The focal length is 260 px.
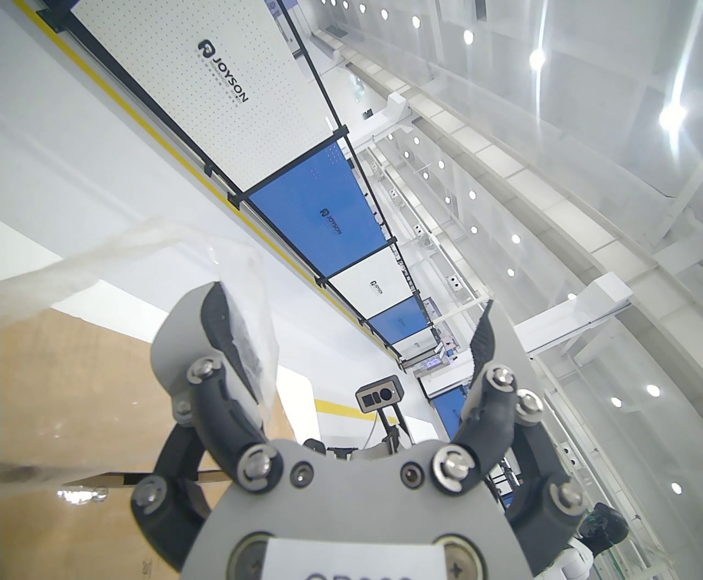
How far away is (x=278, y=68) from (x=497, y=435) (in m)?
2.329

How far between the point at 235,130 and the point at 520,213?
5239 mm

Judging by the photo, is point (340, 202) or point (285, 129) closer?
point (285, 129)

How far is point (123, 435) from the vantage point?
18.9 centimetres

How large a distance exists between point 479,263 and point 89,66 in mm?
6916

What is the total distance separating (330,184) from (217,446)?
103.04 inches

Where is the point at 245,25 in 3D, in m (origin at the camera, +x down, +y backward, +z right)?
(-1.624, -1.495, -0.689)

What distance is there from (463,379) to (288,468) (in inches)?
246.15

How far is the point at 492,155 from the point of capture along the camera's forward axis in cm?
529.5

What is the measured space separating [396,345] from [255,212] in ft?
13.158

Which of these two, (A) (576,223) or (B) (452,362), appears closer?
(A) (576,223)

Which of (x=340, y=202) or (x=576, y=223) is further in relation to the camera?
(x=576, y=223)

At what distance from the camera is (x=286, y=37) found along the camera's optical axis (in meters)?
1.693

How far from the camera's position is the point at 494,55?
14.508 feet

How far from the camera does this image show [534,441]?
0.070 meters

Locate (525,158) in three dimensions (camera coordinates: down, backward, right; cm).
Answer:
(-256.1, -494.8, 326.9)

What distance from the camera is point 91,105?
1292 millimetres

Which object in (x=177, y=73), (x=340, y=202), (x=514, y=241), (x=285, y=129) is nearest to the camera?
(x=177, y=73)

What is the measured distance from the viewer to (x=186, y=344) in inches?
3.28

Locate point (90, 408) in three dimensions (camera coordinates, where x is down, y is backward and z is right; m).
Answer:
(0.086, -0.177, -0.195)

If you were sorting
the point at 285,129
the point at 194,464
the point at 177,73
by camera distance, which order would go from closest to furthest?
the point at 194,464
the point at 177,73
the point at 285,129

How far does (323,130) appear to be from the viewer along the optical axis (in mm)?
2084

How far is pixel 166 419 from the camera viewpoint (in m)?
0.224
